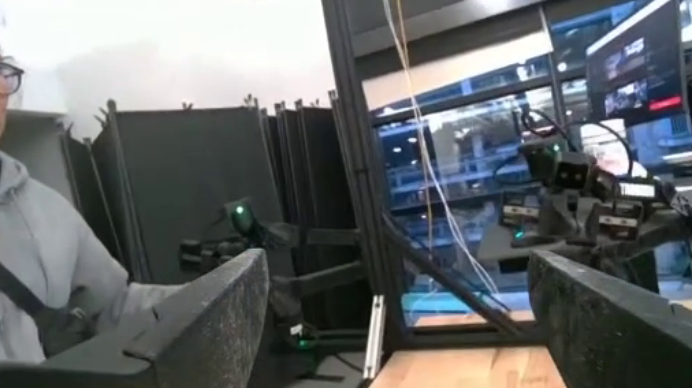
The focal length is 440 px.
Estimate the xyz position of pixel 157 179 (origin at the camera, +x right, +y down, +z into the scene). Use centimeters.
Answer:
(-98.9, -7.7, 236.4)

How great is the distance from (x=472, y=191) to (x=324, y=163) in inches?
55.08

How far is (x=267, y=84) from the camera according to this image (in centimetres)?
319.6

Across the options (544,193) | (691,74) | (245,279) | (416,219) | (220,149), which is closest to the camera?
(245,279)

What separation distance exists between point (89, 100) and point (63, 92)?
0.923 feet

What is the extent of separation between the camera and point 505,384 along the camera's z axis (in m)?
0.626

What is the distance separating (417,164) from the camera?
12.656 ft

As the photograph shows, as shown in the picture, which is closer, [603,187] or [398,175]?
[603,187]

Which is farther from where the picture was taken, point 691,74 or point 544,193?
point 691,74

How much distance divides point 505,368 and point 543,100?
3.183m

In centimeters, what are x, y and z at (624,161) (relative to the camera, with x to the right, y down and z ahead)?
(71.7, -8.3, 110.5)

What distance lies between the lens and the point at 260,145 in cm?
275.8

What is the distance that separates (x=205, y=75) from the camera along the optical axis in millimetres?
3086

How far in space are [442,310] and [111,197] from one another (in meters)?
2.198

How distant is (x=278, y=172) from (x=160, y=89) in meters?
0.976

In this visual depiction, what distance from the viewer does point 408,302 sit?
86.8 centimetres

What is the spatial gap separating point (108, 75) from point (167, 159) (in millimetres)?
1006

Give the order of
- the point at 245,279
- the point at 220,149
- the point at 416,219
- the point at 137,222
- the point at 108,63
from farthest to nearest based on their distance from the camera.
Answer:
the point at 416,219
the point at 108,63
the point at 220,149
the point at 137,222
the point at 245,279

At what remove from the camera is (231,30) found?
3.251m

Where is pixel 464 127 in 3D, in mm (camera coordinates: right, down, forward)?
(997, -558, 3680)

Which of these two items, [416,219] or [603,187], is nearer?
[603,187]

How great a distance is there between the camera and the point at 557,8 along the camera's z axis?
3.237m

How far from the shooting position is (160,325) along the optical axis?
0.227 ft
